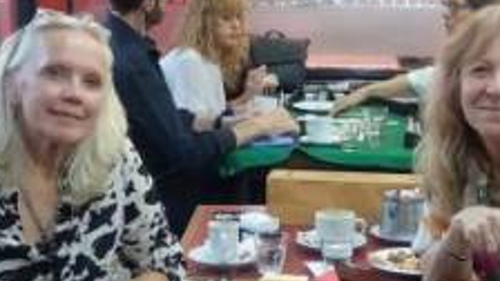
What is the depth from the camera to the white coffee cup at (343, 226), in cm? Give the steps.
Opposite edges: (313, 228), (362, 228)
True span across the line of sight ≈ 12.0 cm
Span in pixels = 362 - 313 = 49 px
Focal length ≈ 1240 px
Distance from the camera = focal length × true span / span in pixels = 1240 × 12.0 / 49 = 303.7 cm
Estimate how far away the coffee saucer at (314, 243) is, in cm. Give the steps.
Opposite edges: (294, 239), (366, 244)
True span across the line of sight ≈ 18.1 cm
Span in pixels = √((366 - 294)² + (244 - 239)²) = 72 px
Distance from the camera = focal length × true span / span in pixels = 1240 × 18.1 / 72 = 311.7 cm
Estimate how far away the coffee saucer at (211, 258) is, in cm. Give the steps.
Opposite edges: (187, 256), (256, 251)
True span across the line of sight ≈ 16.4 cm
Span in pixels = √((256 - 187)² + (256 - 251)²) = 69 px
Distance from the camera = focal length × true span / span in pixels = 1240 × 16.4 / 69 = 294.7 cm
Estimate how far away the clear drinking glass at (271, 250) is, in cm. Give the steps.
Opposite edges: (270, 228), (271, 274)
True span across the line of sight ≈ 10.8 cm
Span in pixels = √((271 - 270)² + (274 - 228)²) = 46 px
Distance from the camera = focal length × true span / span in pixels = 1240 × 10.8 / 46 = 291.1 cm
